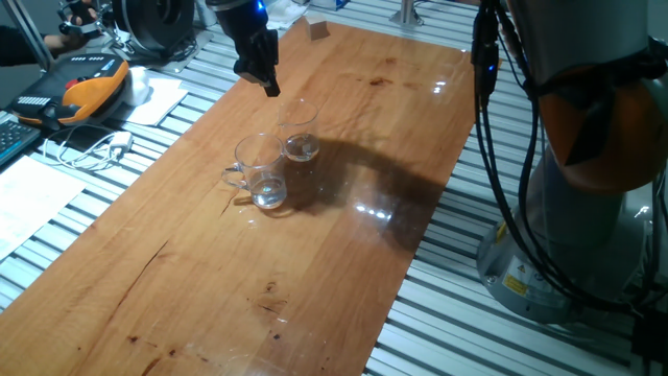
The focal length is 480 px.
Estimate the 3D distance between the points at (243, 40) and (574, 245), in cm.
56.2
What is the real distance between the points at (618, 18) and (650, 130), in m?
0.112
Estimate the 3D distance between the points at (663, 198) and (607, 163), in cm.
8.0
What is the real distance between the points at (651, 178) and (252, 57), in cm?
56.4
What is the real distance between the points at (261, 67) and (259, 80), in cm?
2.4
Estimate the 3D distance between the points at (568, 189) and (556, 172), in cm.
2.3
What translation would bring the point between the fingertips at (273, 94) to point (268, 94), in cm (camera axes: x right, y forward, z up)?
-0.7, -1.8, -0.4
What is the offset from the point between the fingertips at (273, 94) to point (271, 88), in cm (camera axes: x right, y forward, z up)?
-0.1, -2.2, 0.7
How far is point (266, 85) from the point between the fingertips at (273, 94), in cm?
3.5
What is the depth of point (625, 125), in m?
0.466
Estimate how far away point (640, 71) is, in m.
0.454
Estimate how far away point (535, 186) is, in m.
0.684
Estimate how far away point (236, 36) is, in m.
0.733
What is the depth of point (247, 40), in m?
0.745
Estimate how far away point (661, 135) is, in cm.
46.8
